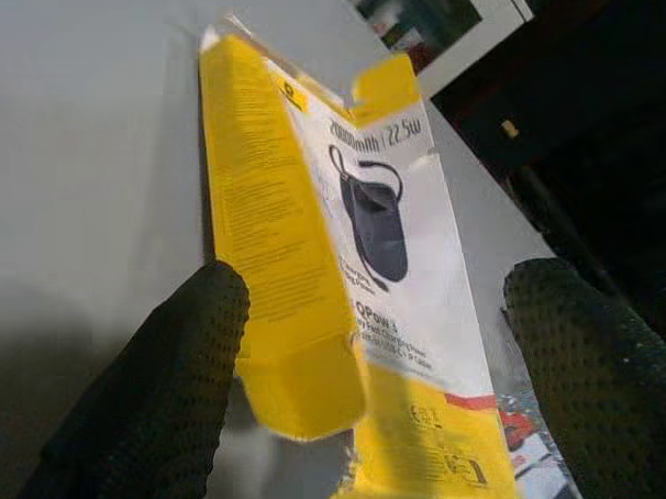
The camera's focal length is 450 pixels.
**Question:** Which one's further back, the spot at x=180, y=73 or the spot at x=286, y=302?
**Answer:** The spot at x=180, y=73

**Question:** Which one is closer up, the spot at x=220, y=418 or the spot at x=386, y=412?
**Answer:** The spot at x=220, y=418

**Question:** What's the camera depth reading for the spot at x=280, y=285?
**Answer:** ~5.0 inches

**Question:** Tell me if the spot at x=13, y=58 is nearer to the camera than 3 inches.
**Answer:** Nope

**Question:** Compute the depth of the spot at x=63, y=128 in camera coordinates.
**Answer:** ~5.1 inches

